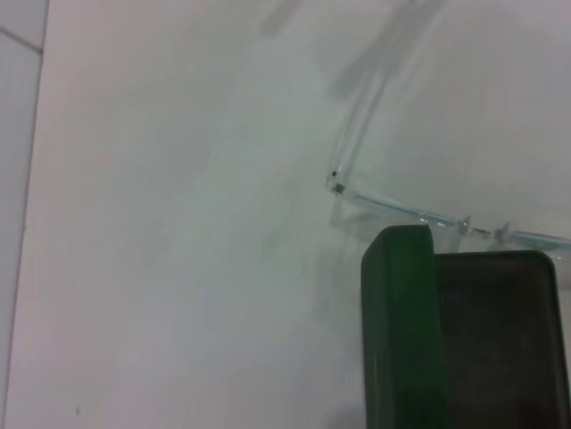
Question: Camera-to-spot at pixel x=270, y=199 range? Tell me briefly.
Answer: I'd say 0.33 m.

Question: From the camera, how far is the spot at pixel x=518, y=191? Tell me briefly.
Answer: Somewhere near 0.27 m.

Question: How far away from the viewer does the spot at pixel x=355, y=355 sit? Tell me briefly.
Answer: That's 0.28 m.

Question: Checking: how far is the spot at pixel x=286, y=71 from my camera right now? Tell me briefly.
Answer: That's 0.34 m.

